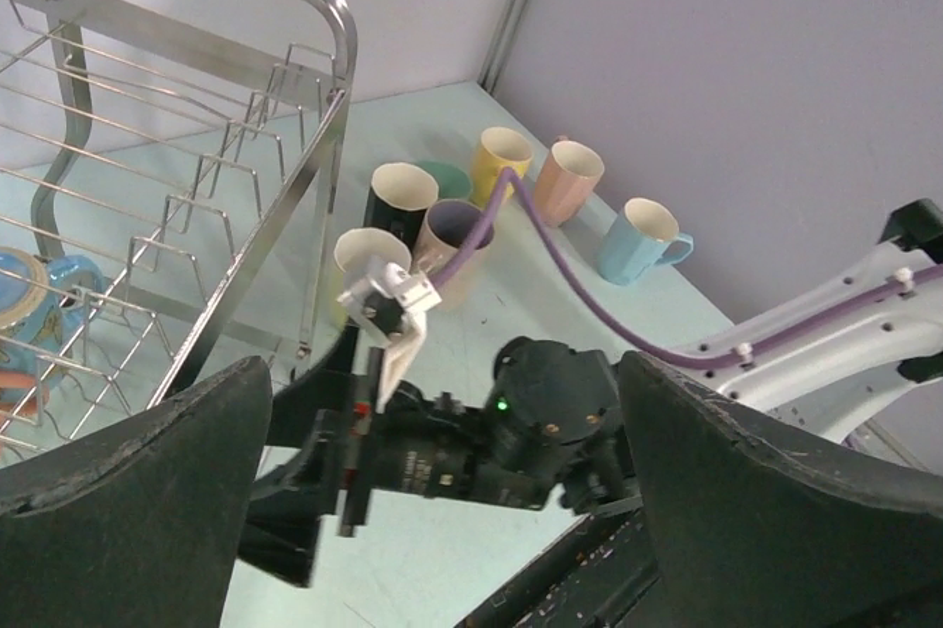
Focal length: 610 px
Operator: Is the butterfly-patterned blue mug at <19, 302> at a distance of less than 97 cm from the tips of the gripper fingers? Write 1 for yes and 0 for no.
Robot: 1
